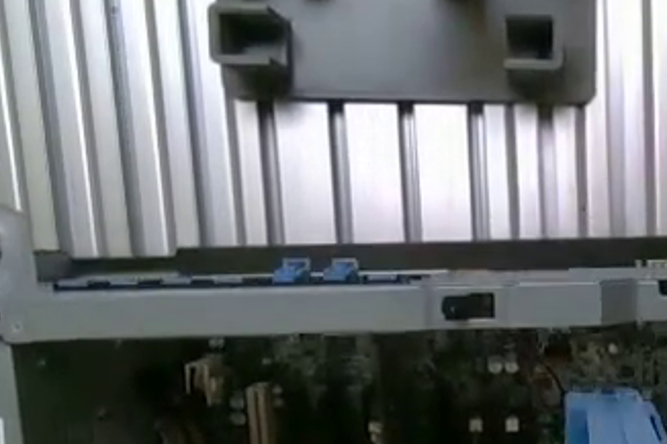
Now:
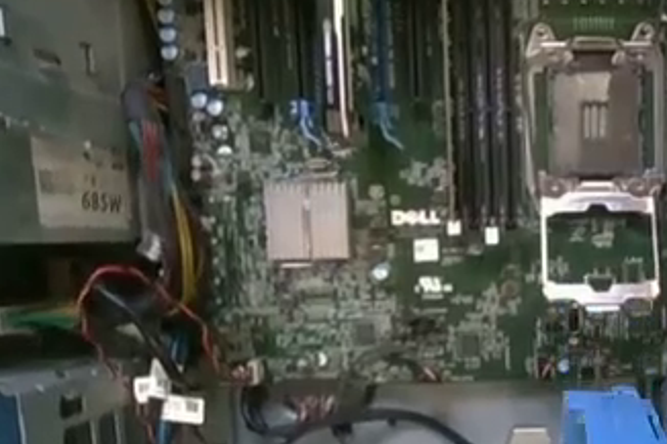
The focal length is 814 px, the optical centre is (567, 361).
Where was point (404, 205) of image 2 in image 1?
out of view
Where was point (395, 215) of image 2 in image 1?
out of view
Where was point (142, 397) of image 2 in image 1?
out of view
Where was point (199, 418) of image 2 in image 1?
out of view
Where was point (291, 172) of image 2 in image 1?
out of view
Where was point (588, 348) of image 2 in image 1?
out of view
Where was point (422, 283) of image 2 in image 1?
out of view
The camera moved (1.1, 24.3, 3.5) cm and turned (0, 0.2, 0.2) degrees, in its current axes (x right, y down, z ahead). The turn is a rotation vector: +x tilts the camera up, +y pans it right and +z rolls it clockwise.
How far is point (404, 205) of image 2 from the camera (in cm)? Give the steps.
In image 1: out of view, so can't triangulate
Depth by eye ≈ 45.1 cm
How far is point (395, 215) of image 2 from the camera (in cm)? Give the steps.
In image 1: out of view, so can't triangulate
Depth by eye ≈ 45.1 cm
